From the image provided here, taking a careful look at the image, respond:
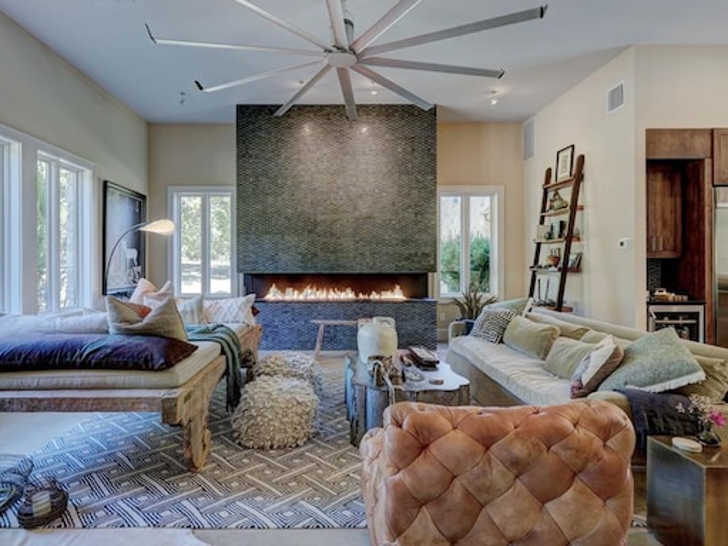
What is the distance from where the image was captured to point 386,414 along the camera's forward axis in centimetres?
135

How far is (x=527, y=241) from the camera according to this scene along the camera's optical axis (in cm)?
727

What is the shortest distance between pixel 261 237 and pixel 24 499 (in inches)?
179

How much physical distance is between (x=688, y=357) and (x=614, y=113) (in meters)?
3.55

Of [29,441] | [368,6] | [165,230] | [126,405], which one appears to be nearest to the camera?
[126,405]

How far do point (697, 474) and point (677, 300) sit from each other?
352 centimetres

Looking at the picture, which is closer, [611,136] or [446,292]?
[611,136]

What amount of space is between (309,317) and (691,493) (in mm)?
4761

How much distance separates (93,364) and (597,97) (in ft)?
18.9

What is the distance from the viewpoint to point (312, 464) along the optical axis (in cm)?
274

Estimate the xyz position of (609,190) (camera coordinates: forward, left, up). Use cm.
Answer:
(516, -272, 93)

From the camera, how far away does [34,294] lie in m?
4.13

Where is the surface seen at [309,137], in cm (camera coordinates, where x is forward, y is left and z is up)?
(625, 79, 194)

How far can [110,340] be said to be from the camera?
2475 mm

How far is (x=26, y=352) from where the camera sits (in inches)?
92.6

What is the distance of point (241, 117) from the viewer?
6150mm

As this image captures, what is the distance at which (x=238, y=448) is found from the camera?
292 cm

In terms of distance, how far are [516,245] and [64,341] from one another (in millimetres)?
6492

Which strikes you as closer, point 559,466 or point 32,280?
point 559,466

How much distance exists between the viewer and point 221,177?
7.01 metres

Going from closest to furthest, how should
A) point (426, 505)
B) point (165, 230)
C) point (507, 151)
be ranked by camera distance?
point (426, 505), point (165, 230), point (507, 151)

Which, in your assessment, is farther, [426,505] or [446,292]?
[446,292]

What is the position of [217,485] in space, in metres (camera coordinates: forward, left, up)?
(2.44, 0.83, -1.19)
